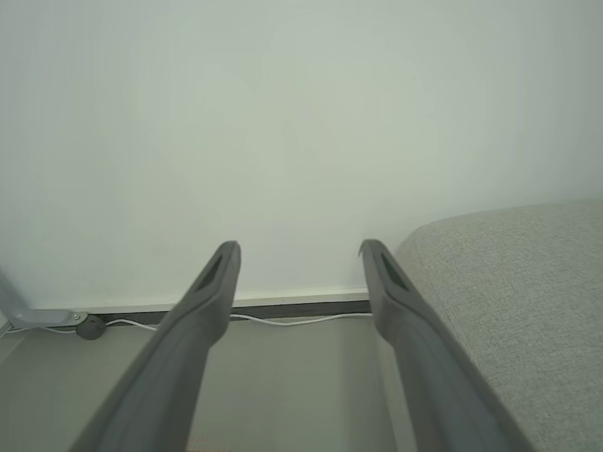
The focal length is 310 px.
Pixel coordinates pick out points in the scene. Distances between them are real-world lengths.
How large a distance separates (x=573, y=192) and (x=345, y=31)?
17.74 inches

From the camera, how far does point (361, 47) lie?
41.8cm

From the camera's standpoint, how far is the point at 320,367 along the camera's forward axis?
55.9 centimetres

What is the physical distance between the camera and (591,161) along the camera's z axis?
486 millimetres

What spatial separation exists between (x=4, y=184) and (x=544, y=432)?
2.600ft

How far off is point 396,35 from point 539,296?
0.355 m

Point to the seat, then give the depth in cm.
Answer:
[547, 301], 23.6 cm

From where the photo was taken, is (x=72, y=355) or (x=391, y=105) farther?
(x=72, y=355)

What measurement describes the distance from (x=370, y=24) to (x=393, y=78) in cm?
7.7

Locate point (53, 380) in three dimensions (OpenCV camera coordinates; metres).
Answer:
(-0.497, 0.312, 0.589)

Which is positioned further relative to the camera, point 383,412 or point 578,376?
point 383,412

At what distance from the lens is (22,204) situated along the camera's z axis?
1.811 ft

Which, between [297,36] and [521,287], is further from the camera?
[297,36]

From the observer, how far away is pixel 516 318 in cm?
23.3

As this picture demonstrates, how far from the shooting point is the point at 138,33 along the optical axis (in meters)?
0.412

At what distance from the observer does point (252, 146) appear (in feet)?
1.617

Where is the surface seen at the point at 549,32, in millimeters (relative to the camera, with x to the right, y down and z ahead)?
(326, -254, 401)

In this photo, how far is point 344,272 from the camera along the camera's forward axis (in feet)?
2.027
